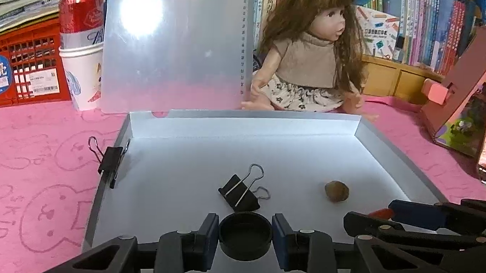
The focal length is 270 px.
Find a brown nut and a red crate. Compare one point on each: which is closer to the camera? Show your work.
Brown nut: at (336, 190), depth ≈ 23.1 cm
Red crate: at (29, 48), depth ≈ 30.1 cm
Depths: 23.1 < 30.1
Closer to the camera: brown nut
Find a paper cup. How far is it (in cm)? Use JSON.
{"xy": [81, 62], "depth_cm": 29.5}
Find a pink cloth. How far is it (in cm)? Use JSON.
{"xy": [29, 165], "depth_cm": 22.3}
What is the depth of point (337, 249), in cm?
9.2
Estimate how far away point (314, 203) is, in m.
0.231
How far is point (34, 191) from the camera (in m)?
0.195
